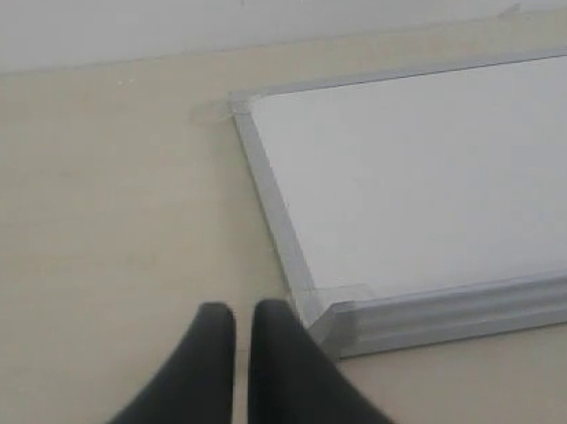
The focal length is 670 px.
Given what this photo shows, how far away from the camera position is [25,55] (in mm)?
613

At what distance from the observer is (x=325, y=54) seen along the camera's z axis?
2.140ft

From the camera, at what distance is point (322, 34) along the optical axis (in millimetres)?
676

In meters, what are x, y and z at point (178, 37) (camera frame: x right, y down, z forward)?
(-0.101, -0.168, 0.643)

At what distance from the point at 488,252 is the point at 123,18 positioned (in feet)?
1.306

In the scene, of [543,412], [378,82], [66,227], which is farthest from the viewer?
[378,82]

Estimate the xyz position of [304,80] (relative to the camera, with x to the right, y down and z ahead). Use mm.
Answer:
(19, -119, 607)

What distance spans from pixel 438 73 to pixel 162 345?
14.59 inches

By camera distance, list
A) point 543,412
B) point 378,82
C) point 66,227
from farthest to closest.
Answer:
point 378,82, point 66,227, point 543,412

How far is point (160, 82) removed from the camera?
0.612 meters

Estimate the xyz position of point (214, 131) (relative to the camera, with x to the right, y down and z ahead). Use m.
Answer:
(-0.056, -0.065, 0.538)

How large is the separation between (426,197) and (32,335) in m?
0.259

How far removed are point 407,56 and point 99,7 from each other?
28.8 cm

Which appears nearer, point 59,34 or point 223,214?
point 223,214

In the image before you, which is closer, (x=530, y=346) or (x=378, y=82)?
(x=530, y=346)

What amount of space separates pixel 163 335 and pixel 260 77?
0.322 m

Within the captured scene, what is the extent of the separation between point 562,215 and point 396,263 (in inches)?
4.52

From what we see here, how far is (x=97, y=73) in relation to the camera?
630 mm

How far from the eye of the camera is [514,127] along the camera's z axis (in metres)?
0.520

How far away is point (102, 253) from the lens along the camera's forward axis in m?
0.417

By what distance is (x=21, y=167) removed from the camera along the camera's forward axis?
19.74 inches

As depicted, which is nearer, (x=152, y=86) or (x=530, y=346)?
(x=530, y=346)

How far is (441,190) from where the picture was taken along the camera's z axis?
45.8 cm
